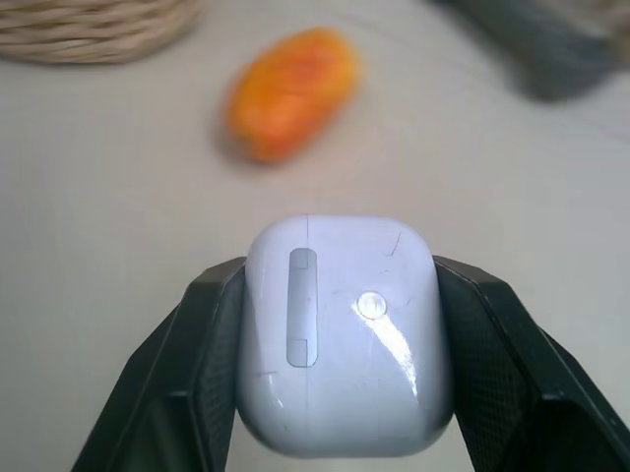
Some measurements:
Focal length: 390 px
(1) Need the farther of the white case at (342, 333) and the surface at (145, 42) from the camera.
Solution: surface at (145, 42)
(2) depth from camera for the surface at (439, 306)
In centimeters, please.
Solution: 8.5
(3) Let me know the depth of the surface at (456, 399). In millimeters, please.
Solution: 77
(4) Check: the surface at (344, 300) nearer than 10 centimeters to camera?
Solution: yes
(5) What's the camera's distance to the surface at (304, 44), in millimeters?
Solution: 225
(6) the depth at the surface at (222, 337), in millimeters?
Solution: 67
